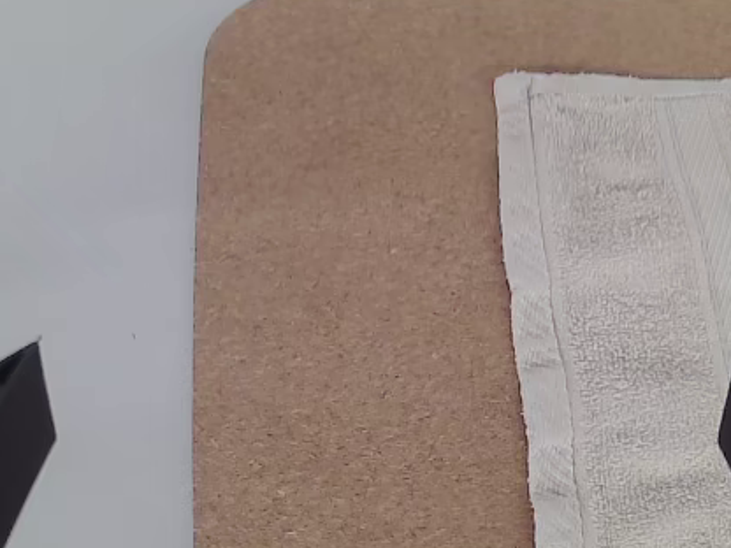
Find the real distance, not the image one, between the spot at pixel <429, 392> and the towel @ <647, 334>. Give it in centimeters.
approximately 7.1 cm
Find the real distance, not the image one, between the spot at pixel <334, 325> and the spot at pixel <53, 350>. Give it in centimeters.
approximately 9.4 cm
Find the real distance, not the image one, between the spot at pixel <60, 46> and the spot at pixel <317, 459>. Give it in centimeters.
approximately 20.5 cm
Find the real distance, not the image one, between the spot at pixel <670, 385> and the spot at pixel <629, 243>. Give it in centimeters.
approximately 5.1 cm
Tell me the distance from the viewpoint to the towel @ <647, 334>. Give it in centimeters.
approximately 29.3 cm
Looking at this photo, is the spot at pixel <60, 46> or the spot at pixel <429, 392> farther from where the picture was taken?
the spot at pixel <60, 46>
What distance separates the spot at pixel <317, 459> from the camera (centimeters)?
approximately 28.1 cm
